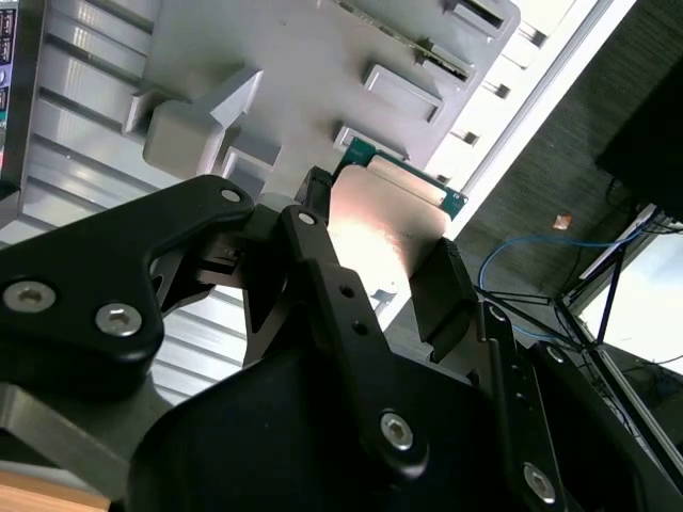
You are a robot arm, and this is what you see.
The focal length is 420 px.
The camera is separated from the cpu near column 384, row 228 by 14.9 centimetres.
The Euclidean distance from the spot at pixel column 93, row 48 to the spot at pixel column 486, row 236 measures 122.9 centimetres.
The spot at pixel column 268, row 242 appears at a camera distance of 10.7 centimetres.
